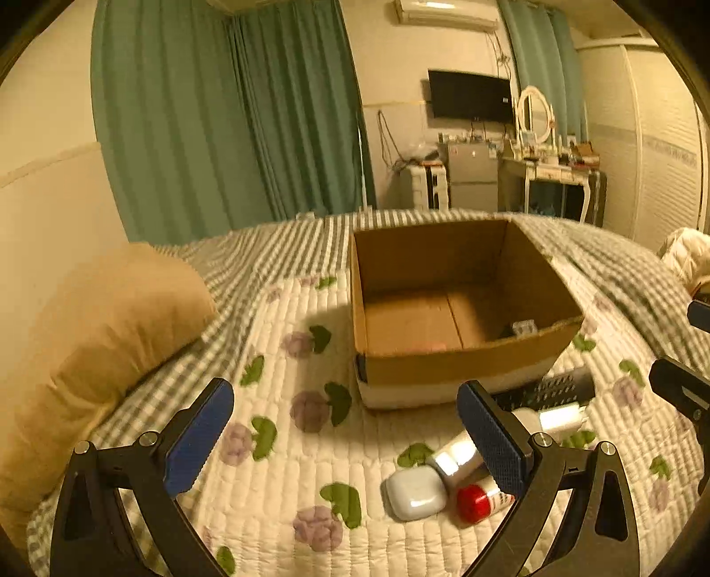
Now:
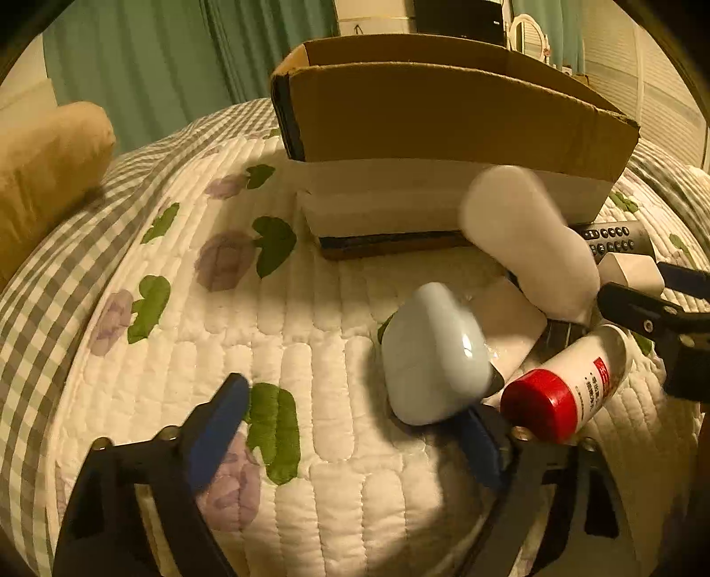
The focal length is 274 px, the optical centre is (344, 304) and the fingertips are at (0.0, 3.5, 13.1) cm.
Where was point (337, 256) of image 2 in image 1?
[376, 411]
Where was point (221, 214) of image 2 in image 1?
[299, 372]
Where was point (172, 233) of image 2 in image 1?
[265, 382]
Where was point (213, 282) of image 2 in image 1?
[305, 426]
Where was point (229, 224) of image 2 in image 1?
[308, 384]
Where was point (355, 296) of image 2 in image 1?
[385, 438]
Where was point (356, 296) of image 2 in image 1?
[386, 438]
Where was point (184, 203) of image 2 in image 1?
[267, 355]
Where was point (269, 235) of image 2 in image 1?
[335, 396]
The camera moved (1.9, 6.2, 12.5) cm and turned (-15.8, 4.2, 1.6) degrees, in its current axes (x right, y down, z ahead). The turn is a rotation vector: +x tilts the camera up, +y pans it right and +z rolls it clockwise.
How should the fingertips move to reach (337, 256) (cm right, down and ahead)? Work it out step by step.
In image 1: (376, 411)
Lens distortion: too large to triangulate
Depth by eye ≈ 15.1 cm
Right of the camera = (x − centre x) × depth / focal length = (337 − 344) × 15.1 / 274 = -0.4 cm
Down from the camera = (y − centre y) × depth / focal length = (256 − 304) × 15.1 / 274 = -2.6 cm
Offset = (right, down, depth) − fingertips = (-0.4, -2.6, 15.1) − (0.0, 3.5, 13.1) = (-0.4, -6.1, 2.0) cm
Between the fingers? no
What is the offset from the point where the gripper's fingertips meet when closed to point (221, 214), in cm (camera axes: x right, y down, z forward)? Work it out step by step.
In image 1: (299, 372)
Lens distortion: too large to triangulate
Depth by eye ≈ 17.9 cm
Right of the camera ≈ -9.0 cm
Down from the camera ≈ -6.6 cm
Offset = (right, down, depth) − fingertips = (-9.0, -6.6, 17.9) − (0.0, 3.5, 13.1) = (-9.0, -10.1, 4.8) cm
Between the fingers? no
